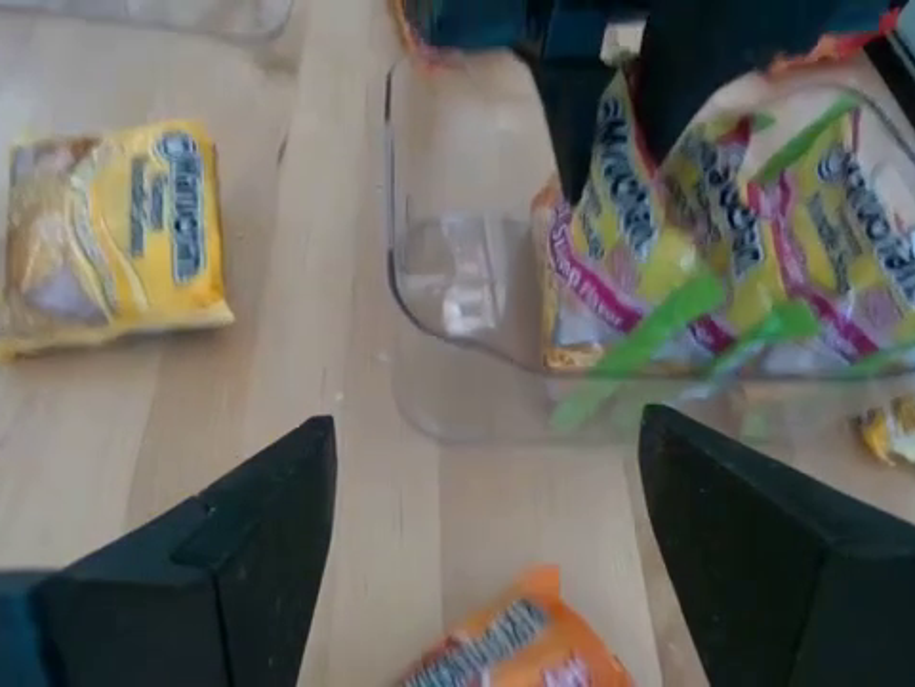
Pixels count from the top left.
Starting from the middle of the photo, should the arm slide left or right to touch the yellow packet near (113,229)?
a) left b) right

a) left

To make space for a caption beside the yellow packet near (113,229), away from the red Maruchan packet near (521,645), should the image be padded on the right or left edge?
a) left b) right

a) left

